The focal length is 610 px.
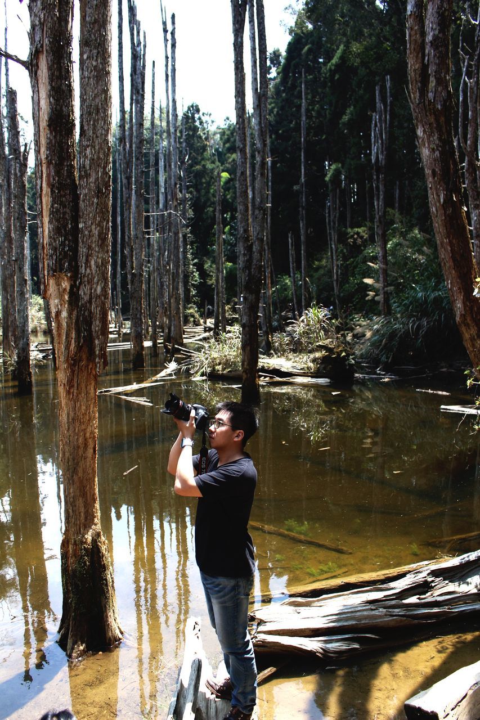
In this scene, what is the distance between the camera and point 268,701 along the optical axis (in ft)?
9.83

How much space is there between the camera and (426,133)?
418 cm

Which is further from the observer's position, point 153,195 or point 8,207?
point 153,195

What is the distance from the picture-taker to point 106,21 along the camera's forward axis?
357 centimetres

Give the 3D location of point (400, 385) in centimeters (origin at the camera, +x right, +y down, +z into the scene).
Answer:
(347, 55, 1312)

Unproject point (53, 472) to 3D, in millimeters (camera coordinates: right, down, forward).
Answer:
(-2210, 1332, 7191)

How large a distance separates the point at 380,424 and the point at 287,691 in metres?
6.67

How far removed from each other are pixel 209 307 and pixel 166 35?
1576 cm

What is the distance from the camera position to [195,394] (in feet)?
39.0

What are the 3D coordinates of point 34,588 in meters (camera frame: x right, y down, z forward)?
(-1.51, 1.67, 4.43)

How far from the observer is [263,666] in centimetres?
328

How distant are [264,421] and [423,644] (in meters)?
6.42

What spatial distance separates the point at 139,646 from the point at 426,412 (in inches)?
299

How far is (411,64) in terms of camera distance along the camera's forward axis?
4.21m

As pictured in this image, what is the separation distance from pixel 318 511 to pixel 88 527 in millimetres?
2824

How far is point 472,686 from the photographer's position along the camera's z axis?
2.43 meters

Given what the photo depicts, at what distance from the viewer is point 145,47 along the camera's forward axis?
18.4 meters

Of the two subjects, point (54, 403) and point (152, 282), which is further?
point (152, 282)

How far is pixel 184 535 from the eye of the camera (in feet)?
17.3

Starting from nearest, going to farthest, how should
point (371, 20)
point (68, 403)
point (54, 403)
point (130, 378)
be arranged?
point (68, 403)
point (54, 403)
point (130, 378)
point (371, 20)

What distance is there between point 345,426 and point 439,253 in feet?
17.8

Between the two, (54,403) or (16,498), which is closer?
(16,498)

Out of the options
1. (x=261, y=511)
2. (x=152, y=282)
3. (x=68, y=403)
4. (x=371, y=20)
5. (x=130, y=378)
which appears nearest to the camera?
(x=68, y=403)
